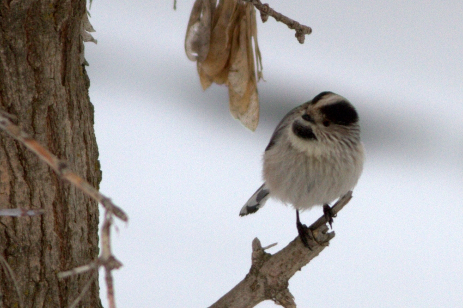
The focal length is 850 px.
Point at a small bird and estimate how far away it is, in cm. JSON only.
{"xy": [311, 158], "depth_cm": 46.1}
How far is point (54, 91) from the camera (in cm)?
36.4
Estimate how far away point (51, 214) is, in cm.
36.6
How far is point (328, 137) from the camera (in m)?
0.46
